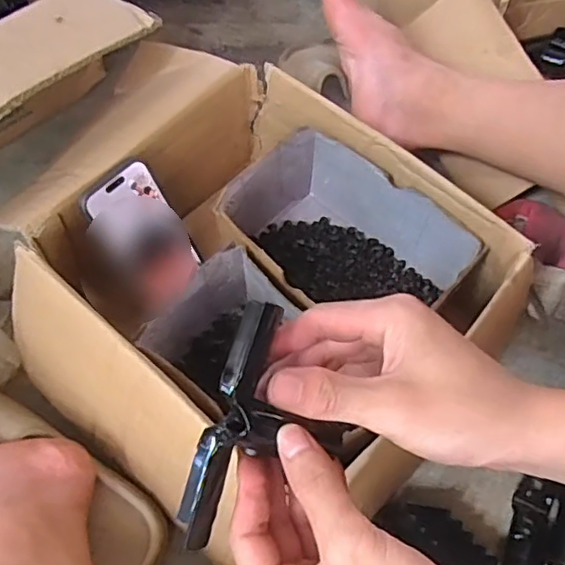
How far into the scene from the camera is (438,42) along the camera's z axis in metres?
0.690

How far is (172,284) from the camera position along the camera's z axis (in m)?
0.620

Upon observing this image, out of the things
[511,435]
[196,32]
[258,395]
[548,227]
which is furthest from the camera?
[196,32]

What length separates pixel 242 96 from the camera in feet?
1.998

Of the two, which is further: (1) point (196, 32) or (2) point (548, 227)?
(1) point (196, 32)

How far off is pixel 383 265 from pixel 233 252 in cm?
17.4

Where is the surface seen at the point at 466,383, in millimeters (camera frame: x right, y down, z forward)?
(86, 47, 279)

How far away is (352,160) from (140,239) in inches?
8.42

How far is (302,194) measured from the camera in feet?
2.140

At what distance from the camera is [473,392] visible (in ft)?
0.912

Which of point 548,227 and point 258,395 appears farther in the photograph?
point 548,227

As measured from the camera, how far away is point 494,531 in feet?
1.655

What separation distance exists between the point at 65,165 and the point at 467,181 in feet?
1.409

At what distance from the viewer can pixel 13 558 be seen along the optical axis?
1.218 ft

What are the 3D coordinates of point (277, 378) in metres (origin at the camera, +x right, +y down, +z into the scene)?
(-0.002, 0.044, 0.271)

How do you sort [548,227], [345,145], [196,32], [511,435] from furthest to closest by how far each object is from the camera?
[196,32]
[548,227]
[345,145]
[511,435]

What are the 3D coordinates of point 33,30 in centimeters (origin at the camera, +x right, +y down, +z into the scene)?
(-23.9, -24.2, 57.2)

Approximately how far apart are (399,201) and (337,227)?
0.287 feet

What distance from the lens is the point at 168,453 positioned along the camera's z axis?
17.45 inches

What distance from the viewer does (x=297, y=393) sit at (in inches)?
10.74

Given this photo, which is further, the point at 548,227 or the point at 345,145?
the point at 548,227

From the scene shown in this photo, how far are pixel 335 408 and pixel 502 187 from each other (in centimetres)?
46.8

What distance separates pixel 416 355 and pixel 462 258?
0.953 feet
